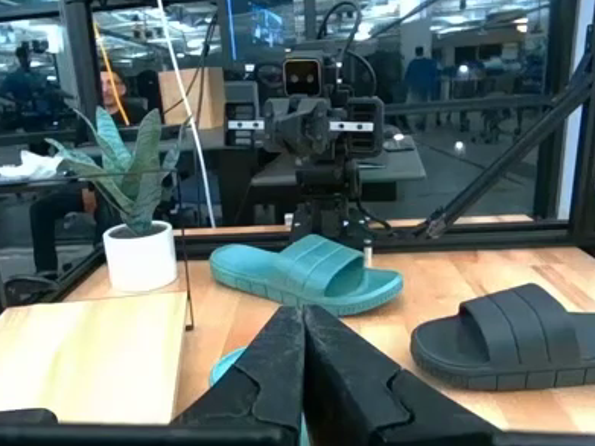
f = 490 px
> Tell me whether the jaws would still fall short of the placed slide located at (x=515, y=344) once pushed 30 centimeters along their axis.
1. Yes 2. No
2
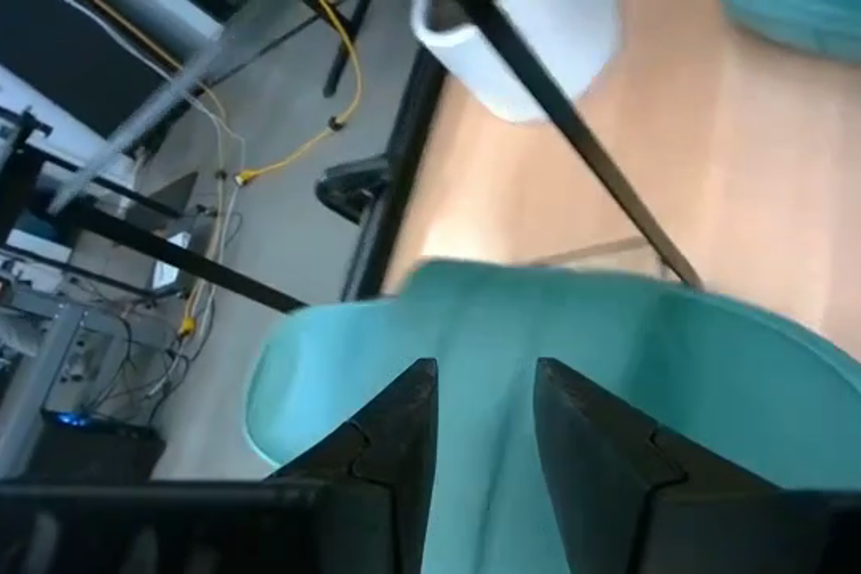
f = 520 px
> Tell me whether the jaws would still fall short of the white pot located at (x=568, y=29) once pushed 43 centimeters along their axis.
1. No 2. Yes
1
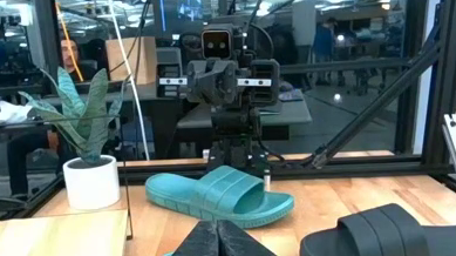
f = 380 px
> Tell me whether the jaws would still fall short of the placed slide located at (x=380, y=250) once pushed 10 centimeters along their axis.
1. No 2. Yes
2
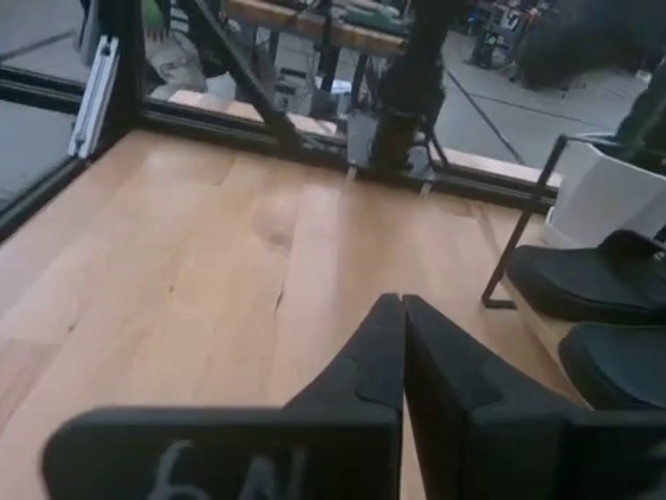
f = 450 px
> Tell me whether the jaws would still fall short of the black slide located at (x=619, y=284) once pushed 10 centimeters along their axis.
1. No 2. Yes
2
